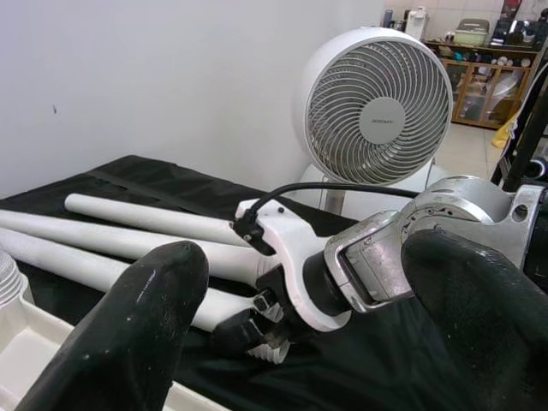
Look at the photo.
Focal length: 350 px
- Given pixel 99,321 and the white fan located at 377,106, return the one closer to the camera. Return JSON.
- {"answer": "pixel 99,321"}
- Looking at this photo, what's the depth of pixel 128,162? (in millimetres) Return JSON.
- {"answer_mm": 643}
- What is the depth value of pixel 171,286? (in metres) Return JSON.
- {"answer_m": 0.076}
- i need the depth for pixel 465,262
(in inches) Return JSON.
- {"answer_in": 3.1}
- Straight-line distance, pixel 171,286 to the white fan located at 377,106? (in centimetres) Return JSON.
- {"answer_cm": 58.7}
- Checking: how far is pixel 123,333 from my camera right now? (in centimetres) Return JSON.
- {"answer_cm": 6.1}
